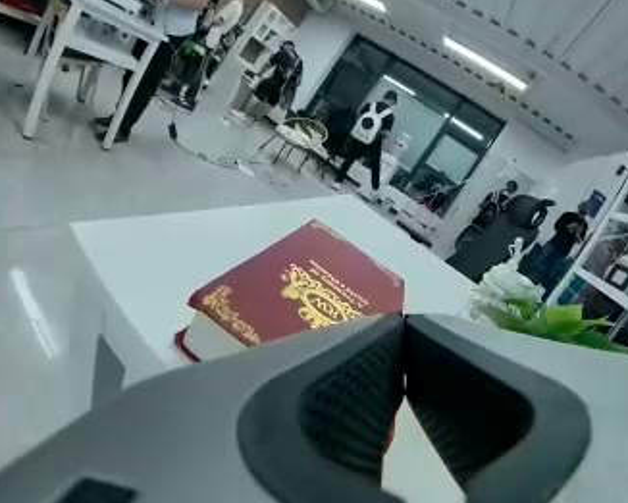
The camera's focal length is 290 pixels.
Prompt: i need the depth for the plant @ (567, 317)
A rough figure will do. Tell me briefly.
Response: The camera is 0.2 m from the plant @ (567, 317).

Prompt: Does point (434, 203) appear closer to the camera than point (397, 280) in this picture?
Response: No

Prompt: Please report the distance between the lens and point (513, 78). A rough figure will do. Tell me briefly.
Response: It's about 2.3 m away.

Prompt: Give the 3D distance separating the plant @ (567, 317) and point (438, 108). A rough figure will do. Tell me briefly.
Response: Roughly 4.5 m.

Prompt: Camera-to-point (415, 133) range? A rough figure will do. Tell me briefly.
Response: Close to 4.0 m.

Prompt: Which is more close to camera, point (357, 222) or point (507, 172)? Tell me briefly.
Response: Looks like point (357, 222).

